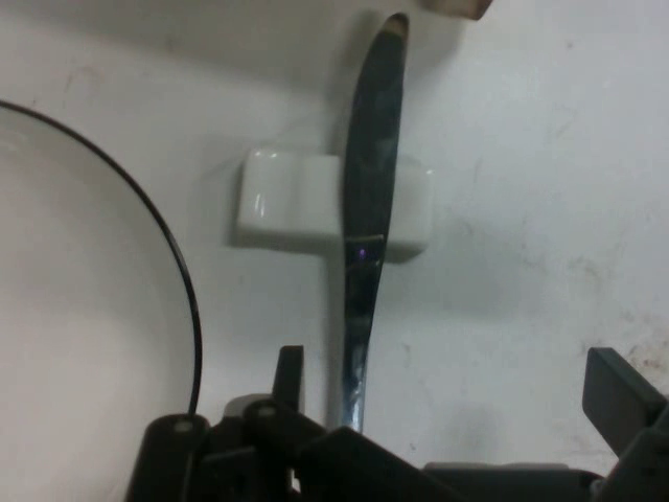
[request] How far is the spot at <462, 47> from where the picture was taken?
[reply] approximately 9.9 inches
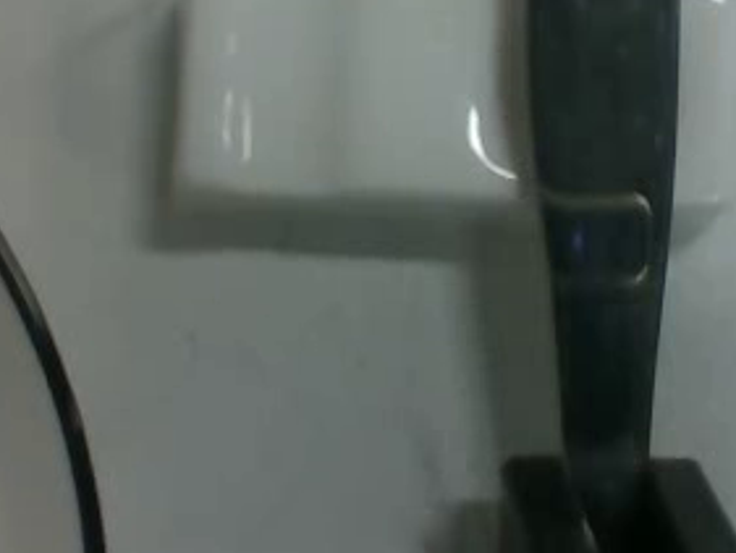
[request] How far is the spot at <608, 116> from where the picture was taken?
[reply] approximately 7.4 inches
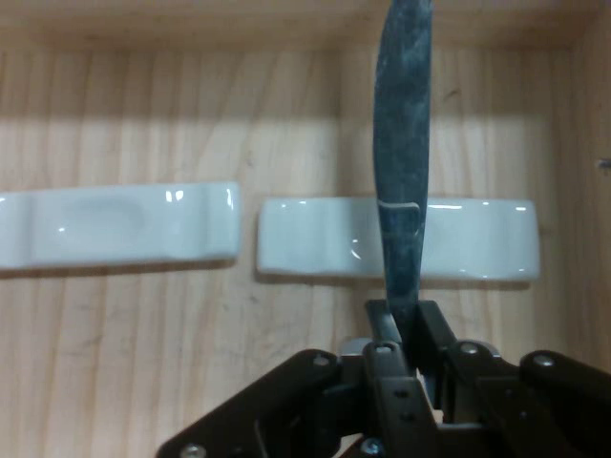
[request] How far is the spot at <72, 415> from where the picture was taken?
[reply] approximately 9.4 inches
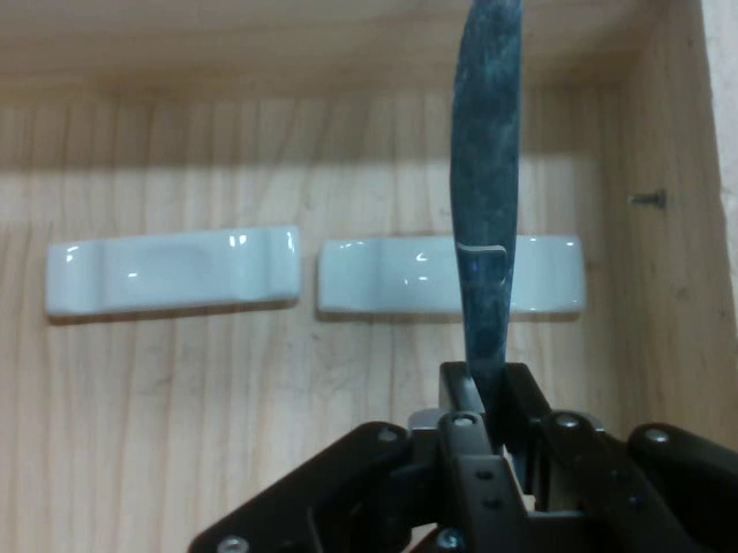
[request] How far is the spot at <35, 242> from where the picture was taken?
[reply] approximately 12.9 inches
